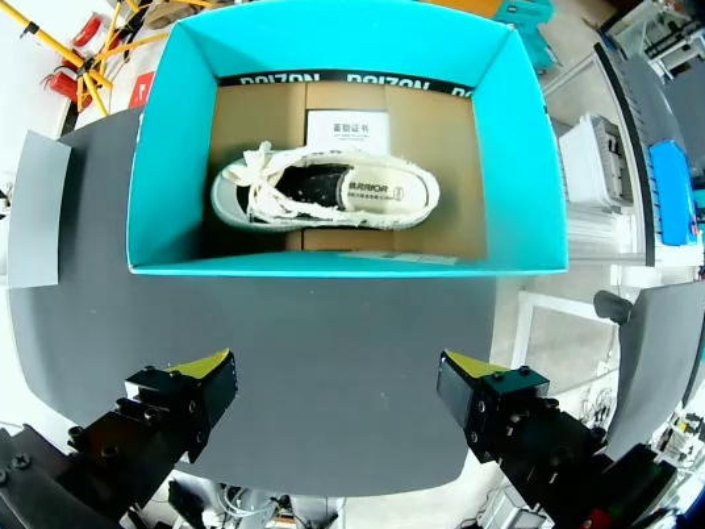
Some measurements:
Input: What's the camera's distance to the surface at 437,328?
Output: 0.359 metres
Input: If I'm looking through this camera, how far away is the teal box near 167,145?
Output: 0.227 metres
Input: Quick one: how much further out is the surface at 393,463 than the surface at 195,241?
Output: 0.055 metres
